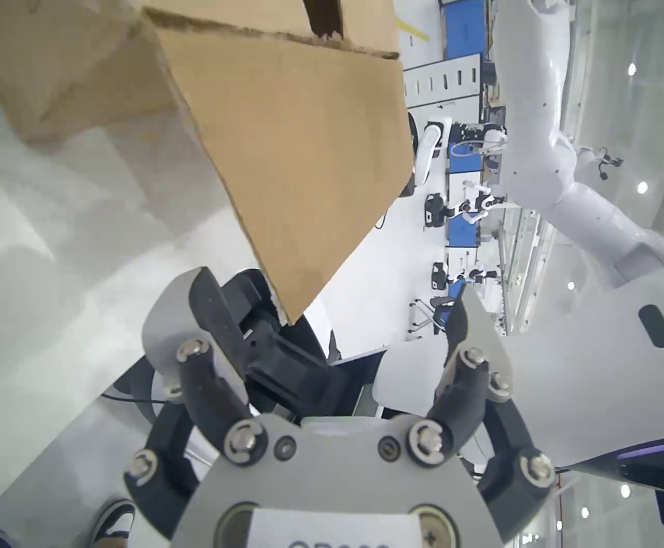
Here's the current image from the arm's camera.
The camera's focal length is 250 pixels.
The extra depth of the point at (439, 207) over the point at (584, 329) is 4361 millimeters.
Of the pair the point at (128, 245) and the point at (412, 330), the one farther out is the point at (412, 330).
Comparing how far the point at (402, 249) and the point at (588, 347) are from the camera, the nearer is the point at (588, 347).
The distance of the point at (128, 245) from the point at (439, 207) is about 5136 millimeters.
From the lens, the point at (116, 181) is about 180 millimeters away.
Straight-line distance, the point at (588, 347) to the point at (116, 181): 580 millimeters.
